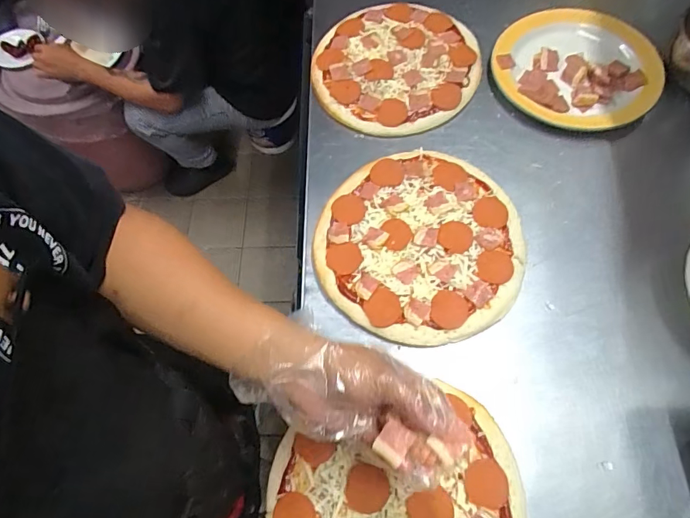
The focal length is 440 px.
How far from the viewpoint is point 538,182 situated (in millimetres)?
628

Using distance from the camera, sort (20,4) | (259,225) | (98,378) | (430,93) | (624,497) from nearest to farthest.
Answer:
(98,378)
(624,497)
(430,93)
(259,225)
(20,4)

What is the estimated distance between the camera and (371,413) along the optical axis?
0.384 m

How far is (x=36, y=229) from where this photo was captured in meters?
0.258

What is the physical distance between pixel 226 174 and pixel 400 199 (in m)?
1.390

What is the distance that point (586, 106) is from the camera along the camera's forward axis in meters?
0.673

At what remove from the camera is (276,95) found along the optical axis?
139.1cm

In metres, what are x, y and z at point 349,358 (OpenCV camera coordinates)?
(0.004, 0.081, 0.361)

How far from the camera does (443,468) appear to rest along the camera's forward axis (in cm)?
35.1

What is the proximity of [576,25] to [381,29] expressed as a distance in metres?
0.324

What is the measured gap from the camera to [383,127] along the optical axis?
2.199ft

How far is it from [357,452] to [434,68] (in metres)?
0.565

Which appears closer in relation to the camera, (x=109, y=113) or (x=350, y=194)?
(x=350, y=194)

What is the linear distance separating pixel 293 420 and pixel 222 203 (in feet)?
5.085

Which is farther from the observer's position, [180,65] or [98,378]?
[180,65]

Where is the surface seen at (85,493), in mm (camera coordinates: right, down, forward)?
(-151, 137, 259)

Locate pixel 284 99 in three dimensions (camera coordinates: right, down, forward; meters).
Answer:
(-0.188, -0.501, 1.391)

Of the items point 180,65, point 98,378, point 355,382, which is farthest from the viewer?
point 180,65

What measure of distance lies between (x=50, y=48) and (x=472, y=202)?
122.6 centimetres

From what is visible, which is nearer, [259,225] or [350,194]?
[350,194]

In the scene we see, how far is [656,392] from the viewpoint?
49.9cm

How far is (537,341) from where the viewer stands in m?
0.530

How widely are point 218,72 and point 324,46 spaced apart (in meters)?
0.793
